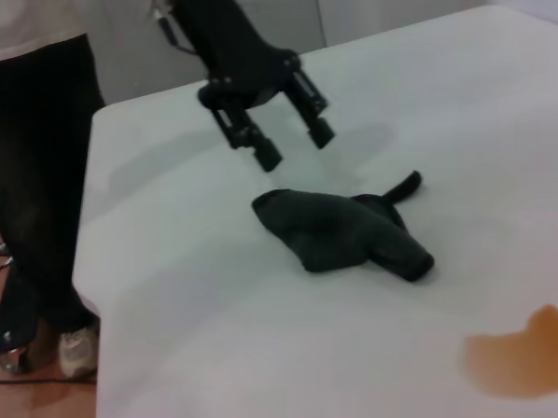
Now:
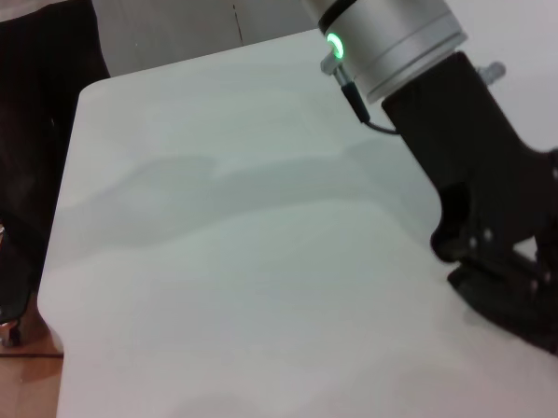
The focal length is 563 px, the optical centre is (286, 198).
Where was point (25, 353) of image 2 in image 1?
[35, 378]
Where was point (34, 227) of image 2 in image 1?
[40, 255]
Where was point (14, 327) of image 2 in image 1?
[23, 353]
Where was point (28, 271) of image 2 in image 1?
[34, 299]
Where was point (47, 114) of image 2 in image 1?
[48, 146]
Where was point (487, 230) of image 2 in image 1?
moved
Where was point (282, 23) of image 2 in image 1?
hidden
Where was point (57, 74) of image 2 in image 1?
[57, 108]
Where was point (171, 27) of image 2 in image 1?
[162, 61]
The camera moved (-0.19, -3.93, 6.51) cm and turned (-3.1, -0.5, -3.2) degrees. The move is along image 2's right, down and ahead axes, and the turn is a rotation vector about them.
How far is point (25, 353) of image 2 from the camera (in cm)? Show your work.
Match in image 1: (35, 378)
Lens distortion: small
With the camera's turn undone = (35, 378) rotated by (3.1, 0.5, 3.2) degrees = (36, 331)
Parallax in y = 331 - 353 = -22 px
Pixels from centre = 331 - 198 = 133 px
Depth = (focal length × move down - pixels from centre × move ahead) / parallax = (563 × (-3.93) - 133 × 6.51) / (-22) = (-2212.59 - 865.83) / (-22) = -3078.42 / (-22) = 139.9 cm
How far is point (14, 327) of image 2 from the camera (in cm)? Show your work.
Match in image 1: (23, 353)
Lens distortion: small
With the camera's turn undone = (23, 353) rotated by (3.1, 0.5, 3.2) degrees = (25, 306)
Parallax in y = 306 - 327 = -21 px
Pixels from centre = 306 - 198 = 108 px
Depth = (focal length × move down - pixels from centre × move ahead) / parallax = (563 × (-3.93) - 108 × 6.51) / (-21) = (-2212.59 - 703.08) / (-21) = -2915.67 / (-21) = 138.8 cm
